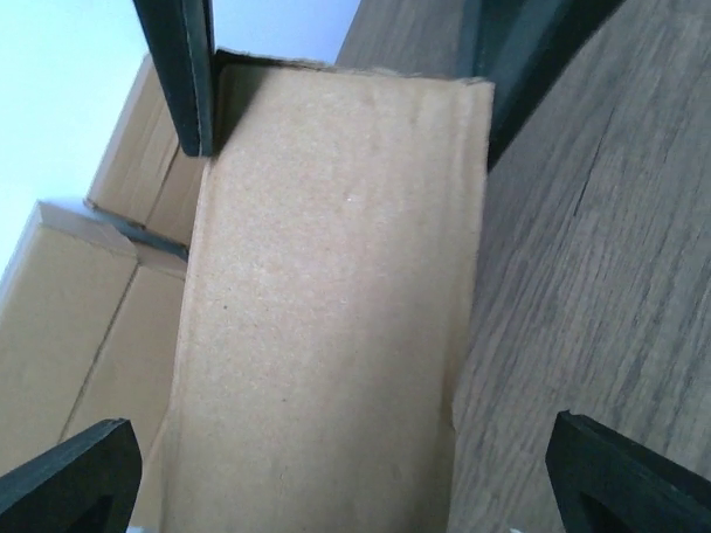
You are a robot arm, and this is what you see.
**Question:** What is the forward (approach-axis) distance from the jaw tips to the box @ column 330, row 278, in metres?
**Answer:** 0.013 metres.

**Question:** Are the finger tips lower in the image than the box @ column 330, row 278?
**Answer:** Yes.

